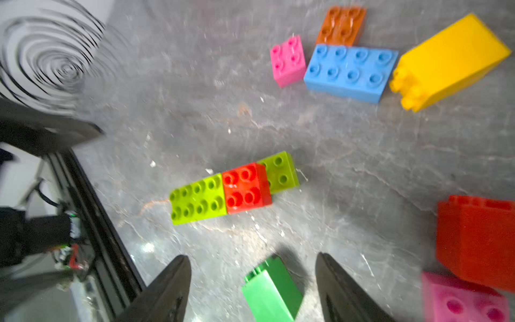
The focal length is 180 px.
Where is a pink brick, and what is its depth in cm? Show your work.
Location: (287, 54)
Edge pixels: (272, 65), (304, 58)
Apparent size = sqrt((304 - 272)**2 + (65 - 58)**2) = 33 px
Real size ~ 3.1 cm
Distance = focal length * real size / apparent size = 180 * 3.1 / 33 = 16.9 cm
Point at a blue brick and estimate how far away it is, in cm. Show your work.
Location: (347, 72)
Edge pixels: (310, 61), (388, 77)
Apparent size = sqrt((388 - 310)**2 + (77 - 61)**2) = 80 px
Real size ~ 6.3 cm
Distance = focal length * real size / apparent size = 180 * 6.3 / 80 = 14.2 cm
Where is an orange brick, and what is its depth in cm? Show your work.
Location: (342, 26)
Edge pixels: (322, 24), (362, 26)
Apparent size = sqrt((362 - 322)**2 + (26 - 24)**2) = 40 px
Real size ~ 3.3 cm
Distance = focal length * real size / apparent size = 180 * 3.3 / 40 = 14.8 cm
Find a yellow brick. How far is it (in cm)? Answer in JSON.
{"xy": [451, 61], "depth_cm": 11.0}
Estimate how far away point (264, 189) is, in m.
0.141
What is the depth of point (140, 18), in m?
0.358
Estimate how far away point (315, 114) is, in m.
0.176
